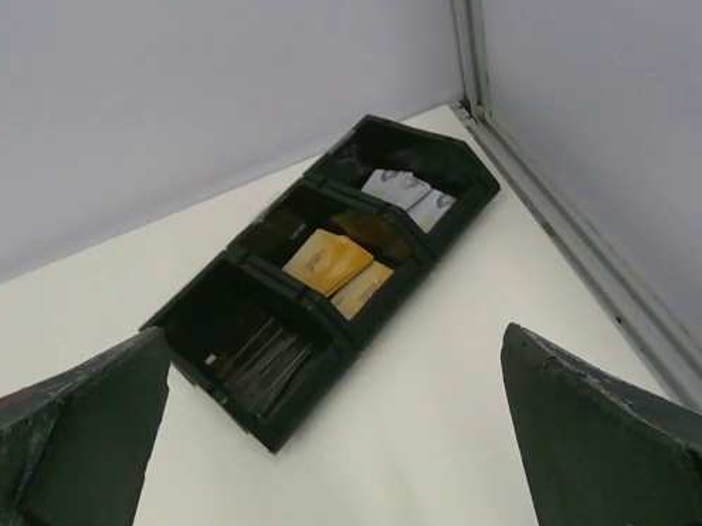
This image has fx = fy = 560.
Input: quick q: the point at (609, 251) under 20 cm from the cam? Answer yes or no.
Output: no
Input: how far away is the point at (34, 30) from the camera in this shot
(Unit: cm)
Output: 60.7
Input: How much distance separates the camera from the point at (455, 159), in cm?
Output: 61.2
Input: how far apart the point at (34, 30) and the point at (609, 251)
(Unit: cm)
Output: 66.0
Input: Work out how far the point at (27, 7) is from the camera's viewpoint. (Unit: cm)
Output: 59.1
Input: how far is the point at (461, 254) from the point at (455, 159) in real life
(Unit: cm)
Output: 10.5
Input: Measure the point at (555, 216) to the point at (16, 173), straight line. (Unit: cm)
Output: 66.8
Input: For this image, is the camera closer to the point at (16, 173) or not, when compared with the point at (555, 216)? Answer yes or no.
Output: no
